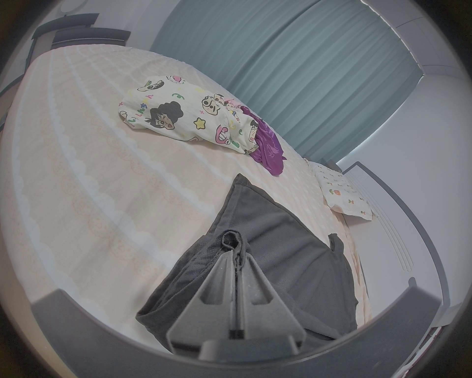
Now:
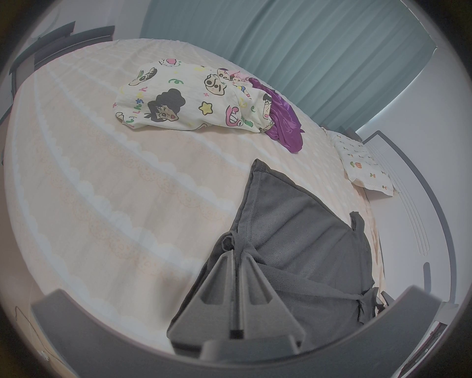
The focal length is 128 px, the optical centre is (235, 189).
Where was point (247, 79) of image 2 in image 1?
[239, 106]
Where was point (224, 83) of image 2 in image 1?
[218, 105]
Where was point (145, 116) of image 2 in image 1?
[146, 120]
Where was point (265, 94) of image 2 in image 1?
[253, 120]
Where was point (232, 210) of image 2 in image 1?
[212, 213]
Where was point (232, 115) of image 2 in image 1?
[221, 133]
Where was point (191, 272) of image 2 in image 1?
[164, 265]
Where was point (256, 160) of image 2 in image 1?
[238, 174]
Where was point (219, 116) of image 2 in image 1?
[210, 133]
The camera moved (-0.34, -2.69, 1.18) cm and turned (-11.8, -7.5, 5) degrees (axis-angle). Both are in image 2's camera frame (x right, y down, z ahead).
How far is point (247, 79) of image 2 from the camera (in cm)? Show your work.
Match in image 1: (239, 106)
Lens distortion: too large to triangulate
Estimated depth ~ 31.5 cm
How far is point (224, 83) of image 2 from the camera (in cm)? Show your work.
Match in image 1: (218, 105)
Lens distortion: too large to triangulate
Estimated depth ~ 19.0 cm
